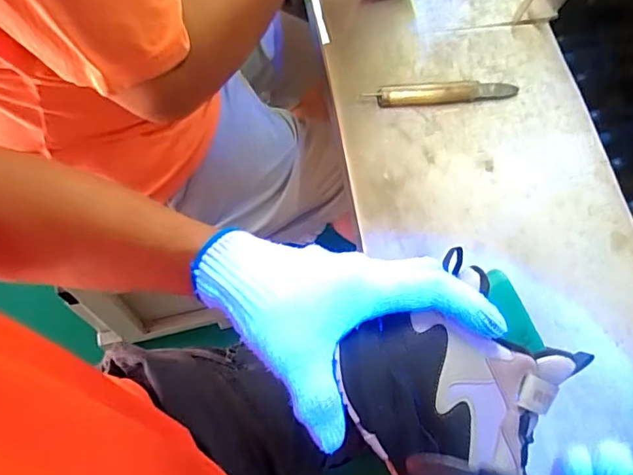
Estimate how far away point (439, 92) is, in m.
0.596
